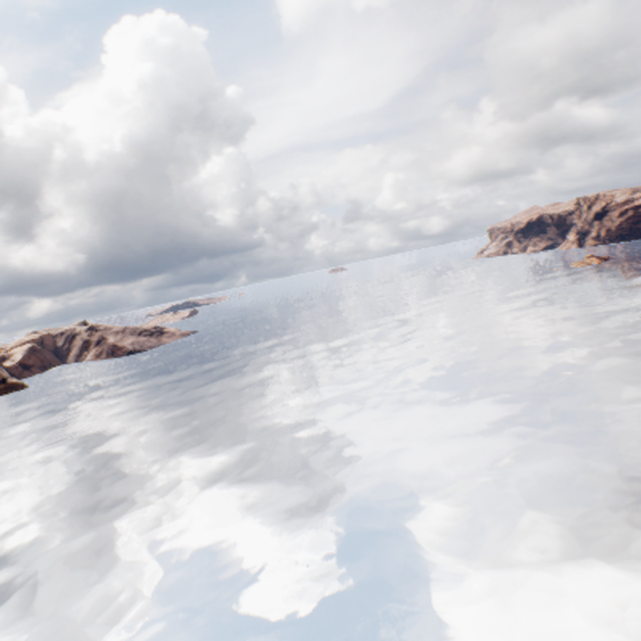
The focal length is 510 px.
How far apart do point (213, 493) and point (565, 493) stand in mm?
21935

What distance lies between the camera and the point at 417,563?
997 inches

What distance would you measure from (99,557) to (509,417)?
97.7 ft

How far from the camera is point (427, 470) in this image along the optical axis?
3443cm

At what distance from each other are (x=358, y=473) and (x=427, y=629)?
48.1ft

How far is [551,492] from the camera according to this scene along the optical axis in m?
29.4

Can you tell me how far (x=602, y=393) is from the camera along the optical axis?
41.9 meters

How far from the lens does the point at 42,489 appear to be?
4414 centimetres

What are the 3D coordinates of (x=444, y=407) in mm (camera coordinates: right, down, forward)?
(10188, 7245, 45205)

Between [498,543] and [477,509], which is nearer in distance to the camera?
[498,543]

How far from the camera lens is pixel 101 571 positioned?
29.3 meters

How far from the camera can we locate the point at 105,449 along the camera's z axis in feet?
171

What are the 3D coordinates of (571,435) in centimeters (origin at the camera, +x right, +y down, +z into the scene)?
(1603, 727, 3572)

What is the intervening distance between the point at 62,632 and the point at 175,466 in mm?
18830

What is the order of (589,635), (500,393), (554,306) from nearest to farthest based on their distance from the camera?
(589,635) → (500,393) → (554,306)

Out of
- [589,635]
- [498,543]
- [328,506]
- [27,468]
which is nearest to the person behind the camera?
[589,635]

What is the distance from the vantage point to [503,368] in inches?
2098

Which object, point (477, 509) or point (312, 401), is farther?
point (312, 401)

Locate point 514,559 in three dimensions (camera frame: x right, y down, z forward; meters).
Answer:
(8.33, 10.36, 24.50)

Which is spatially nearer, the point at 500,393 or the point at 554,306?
the point at 500,393

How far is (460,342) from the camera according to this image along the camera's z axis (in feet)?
224

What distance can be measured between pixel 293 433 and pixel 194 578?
19.7 m

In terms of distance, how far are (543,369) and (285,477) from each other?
27377 mm
